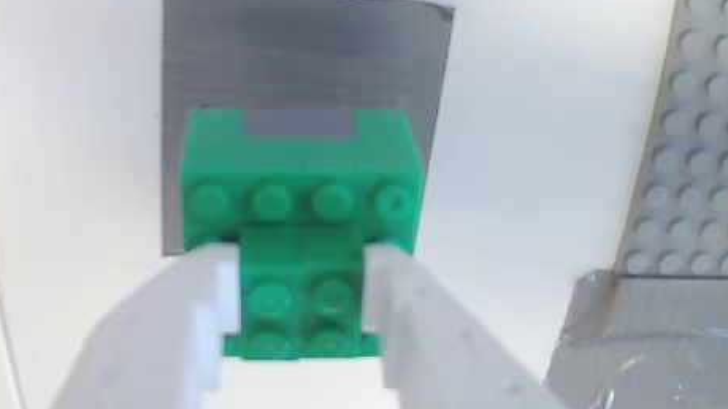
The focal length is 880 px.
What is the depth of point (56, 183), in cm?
17.1
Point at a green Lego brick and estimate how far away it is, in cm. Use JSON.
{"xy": [303, 202], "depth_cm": 11.9}
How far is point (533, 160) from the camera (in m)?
0.160
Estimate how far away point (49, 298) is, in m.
0.185
